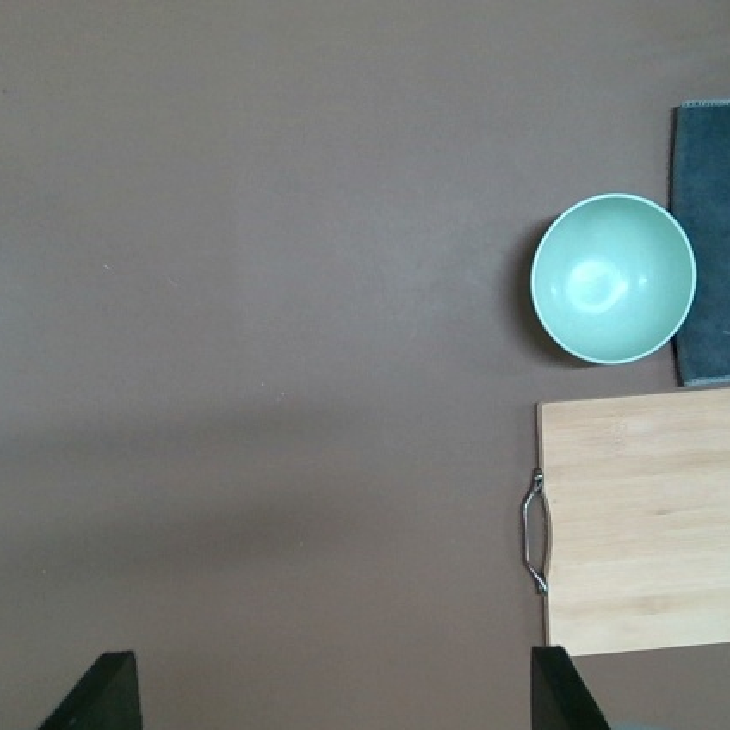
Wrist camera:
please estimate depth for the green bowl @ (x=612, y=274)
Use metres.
0.564
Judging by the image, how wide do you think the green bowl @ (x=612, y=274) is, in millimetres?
130
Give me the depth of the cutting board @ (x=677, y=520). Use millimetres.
596
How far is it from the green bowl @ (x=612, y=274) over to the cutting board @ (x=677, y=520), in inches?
9.0
